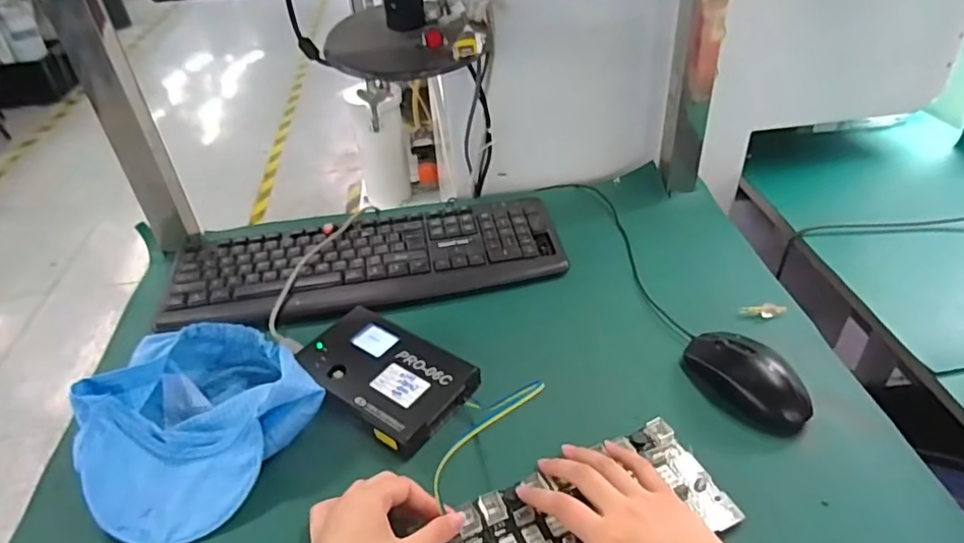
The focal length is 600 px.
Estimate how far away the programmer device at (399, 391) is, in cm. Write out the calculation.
Edge pixels: (335, 321), (444, 420)
Physical span ≈ 13.5 cm
Apparent span = √((444 - 335)² + (420 - 321)²) = 147 px
Distance from the camera = focal length · physical span / apparent span = 600 · 13.5 / 147 = 55.1 cm
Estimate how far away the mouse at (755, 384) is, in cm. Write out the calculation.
Edge pixels: (691, 339), (810, 418)
Physical span ≈ 12.9 cm
Apparent span = √((810 - 691)² + (418 - 339)²) = 143 px
Distance from the camera = focal length · physical span / apparent span = 600 · 12.9 / 143 = 54.1 cm
